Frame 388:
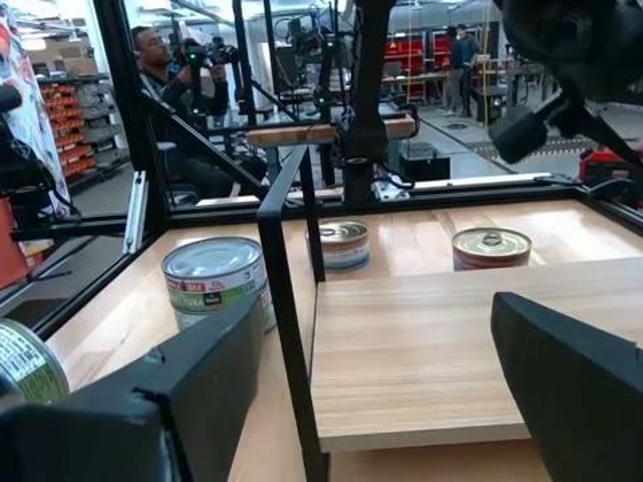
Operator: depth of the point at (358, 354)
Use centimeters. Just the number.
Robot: 30.3
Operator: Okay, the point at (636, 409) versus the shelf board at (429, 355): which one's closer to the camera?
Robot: point at (636, 409)
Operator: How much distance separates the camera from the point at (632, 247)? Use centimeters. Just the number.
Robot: 53.5
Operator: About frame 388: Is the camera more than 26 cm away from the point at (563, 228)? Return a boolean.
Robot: True
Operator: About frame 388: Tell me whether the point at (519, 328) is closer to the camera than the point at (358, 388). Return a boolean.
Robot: True
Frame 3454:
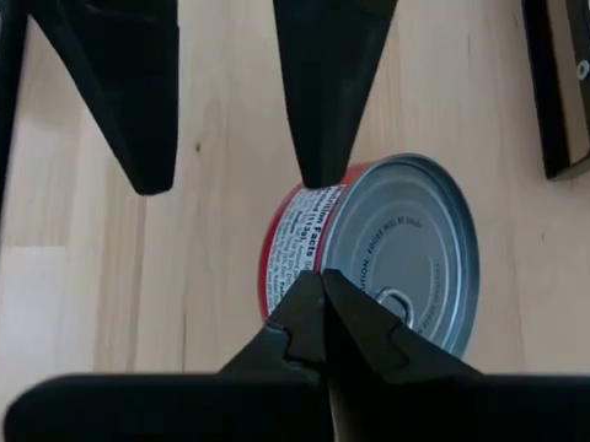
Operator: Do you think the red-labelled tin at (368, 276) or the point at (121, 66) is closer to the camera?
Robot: point at (121, 66)
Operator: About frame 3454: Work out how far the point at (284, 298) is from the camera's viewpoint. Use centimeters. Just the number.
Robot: 8.5
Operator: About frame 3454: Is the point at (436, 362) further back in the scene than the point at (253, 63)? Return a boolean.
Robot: False
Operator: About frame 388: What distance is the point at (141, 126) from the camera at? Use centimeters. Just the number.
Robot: 78.2
